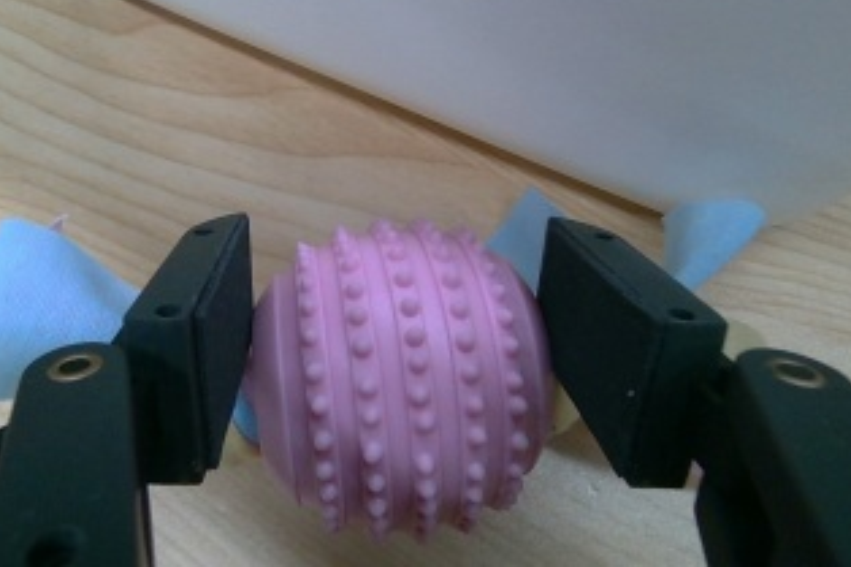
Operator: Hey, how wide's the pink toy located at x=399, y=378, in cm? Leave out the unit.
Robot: 4.7
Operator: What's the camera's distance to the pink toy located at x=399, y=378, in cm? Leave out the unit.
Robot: 8.5
